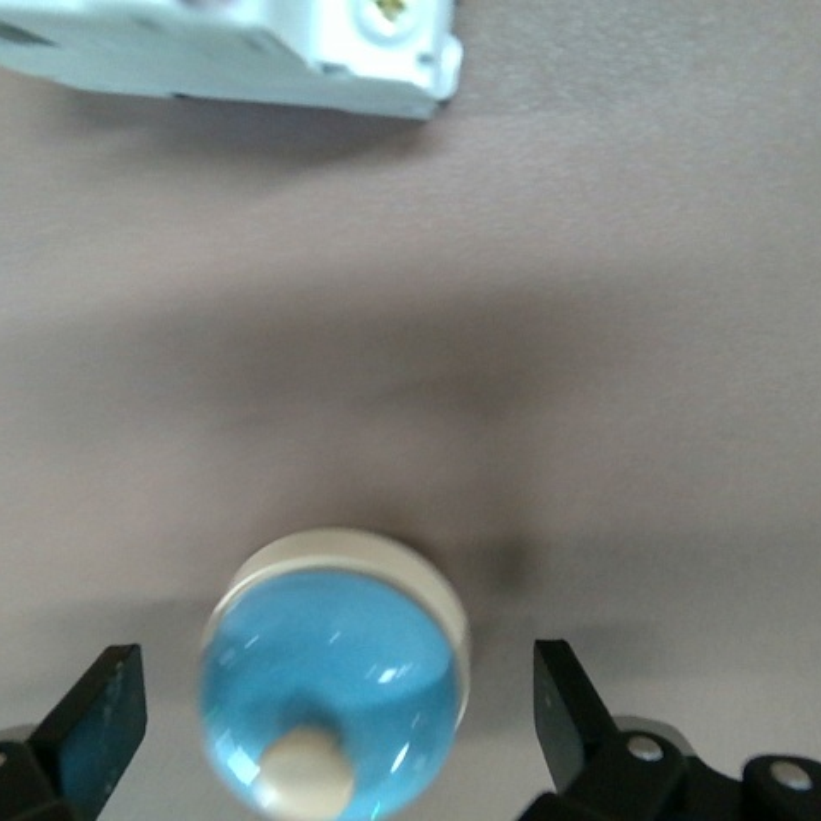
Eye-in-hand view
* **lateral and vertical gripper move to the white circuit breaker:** Right: 0.6 centimeters; up: 11.6 centimeters.
